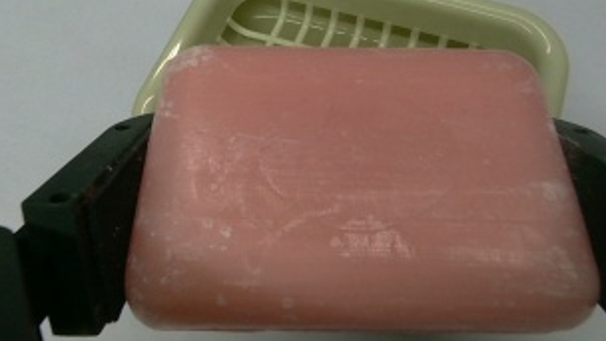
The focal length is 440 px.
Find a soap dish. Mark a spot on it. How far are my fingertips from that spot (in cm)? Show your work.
Where the fingertips would meet: at (342, 146), depth ≈ 11.2 cm
Soap dish: at (541, 48), depth ≈ 12.8 cm
Forward = object depth − fingertip depth = 12.8 − 11.2 = 1.6 cm
Right of the fingertips ≈ 6.0 cm
Down from the fingertips ≈ -2.8 cm
Straight-line distance = √(forward² + right² + down²) = √(1.6² + 6.0² + (-2.8)²) = 6.8 cm
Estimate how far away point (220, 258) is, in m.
0.062
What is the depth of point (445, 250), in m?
0.063
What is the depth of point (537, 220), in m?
0.066
